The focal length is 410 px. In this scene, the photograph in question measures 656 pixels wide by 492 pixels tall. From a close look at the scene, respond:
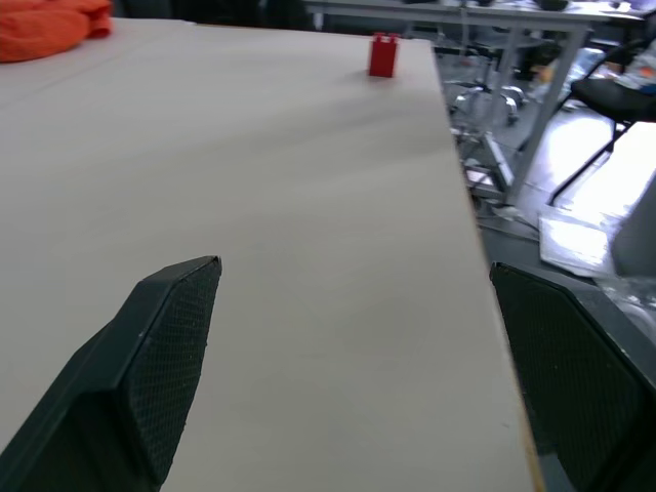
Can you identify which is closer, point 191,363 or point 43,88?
point 191,363

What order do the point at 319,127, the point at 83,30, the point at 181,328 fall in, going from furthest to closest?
the point at 83,30 > the point at 319,127 > the point at 181,328

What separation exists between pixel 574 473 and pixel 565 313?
27 mm

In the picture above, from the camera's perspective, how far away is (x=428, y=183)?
266mm

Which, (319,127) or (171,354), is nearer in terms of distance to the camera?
(171,354)

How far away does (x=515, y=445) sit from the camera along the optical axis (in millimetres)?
131

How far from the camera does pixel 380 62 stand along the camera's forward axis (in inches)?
18.05

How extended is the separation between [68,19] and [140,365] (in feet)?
2.072

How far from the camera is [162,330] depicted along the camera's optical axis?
67 mm

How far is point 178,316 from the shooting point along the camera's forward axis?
74 mm

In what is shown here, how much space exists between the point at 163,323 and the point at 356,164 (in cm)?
23.3

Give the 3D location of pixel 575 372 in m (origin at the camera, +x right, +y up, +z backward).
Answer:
(0.043, -0.022, -0.069)

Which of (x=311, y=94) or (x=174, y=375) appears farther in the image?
(x=311, y=94)

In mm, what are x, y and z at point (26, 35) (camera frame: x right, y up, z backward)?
(-367, 258, -485)

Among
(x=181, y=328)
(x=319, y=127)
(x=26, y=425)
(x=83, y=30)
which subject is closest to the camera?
(x=26, y=425)

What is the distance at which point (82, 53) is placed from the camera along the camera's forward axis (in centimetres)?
51.0

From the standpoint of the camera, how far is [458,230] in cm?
22.7

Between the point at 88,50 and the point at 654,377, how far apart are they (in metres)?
0.653

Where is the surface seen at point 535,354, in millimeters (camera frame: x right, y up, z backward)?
(42, -22, -81)

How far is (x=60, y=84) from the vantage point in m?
0.417

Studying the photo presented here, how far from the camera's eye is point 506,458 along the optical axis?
0.418 feet

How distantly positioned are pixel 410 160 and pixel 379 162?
2.3cm

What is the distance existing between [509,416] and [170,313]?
0.123 metres
